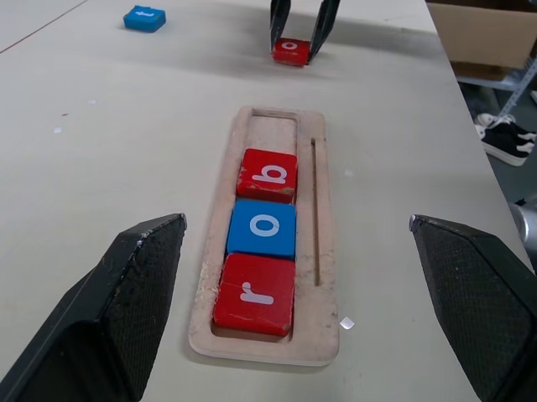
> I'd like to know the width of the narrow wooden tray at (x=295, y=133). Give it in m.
0.062 metres
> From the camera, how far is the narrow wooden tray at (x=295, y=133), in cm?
22.4 centimetres
